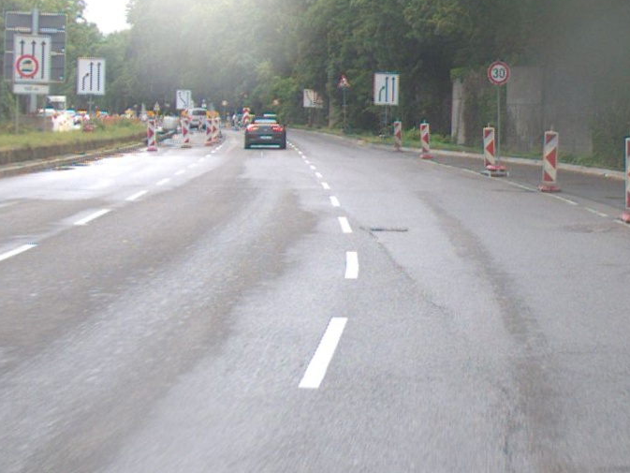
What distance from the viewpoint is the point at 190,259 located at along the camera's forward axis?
16.1 m

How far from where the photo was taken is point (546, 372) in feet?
30.4

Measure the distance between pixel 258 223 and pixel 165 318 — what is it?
33.5ft

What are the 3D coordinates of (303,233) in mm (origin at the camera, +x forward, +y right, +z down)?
(20348, -135, -44)

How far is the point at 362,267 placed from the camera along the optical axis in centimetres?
1567

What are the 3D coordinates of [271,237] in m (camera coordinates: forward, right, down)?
(19.15, -0.52, 0.01)

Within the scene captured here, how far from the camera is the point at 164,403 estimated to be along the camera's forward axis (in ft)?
27.0

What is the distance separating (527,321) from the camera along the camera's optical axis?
37.7 feet

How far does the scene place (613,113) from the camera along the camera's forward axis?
51096mm

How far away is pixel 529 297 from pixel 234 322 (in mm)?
2921

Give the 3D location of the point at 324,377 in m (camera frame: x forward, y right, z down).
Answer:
(9.03, 0.06, 0.79)

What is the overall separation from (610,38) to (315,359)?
50.1 m

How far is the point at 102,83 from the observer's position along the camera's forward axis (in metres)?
72.6

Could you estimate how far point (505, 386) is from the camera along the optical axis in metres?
8.87

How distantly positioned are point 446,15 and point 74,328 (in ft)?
181

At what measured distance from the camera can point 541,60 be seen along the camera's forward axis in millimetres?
65508

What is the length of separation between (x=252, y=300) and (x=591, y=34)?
48.5 metres

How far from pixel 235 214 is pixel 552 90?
38.9m
